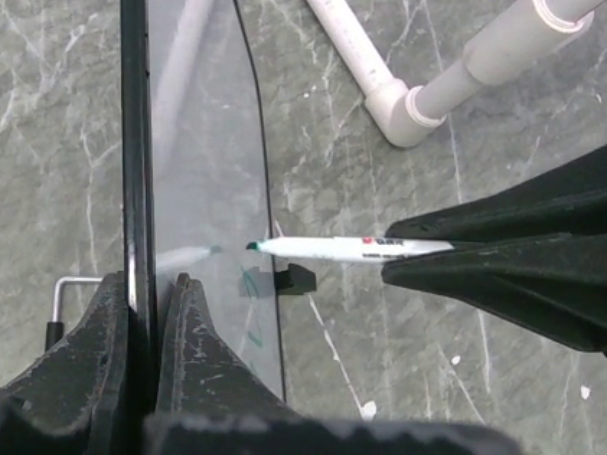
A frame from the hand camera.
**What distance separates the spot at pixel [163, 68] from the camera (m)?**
Its depth is about 0.149m.

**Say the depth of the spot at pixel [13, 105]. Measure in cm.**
Roughly 40.9cm.

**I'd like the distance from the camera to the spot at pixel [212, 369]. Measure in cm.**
Its depth is about 8.8cm.

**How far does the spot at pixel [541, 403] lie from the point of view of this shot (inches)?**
19.4in, roughly.

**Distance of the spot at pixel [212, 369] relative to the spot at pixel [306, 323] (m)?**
It comes to 0.359m.

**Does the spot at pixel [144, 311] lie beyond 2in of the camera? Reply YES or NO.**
YES

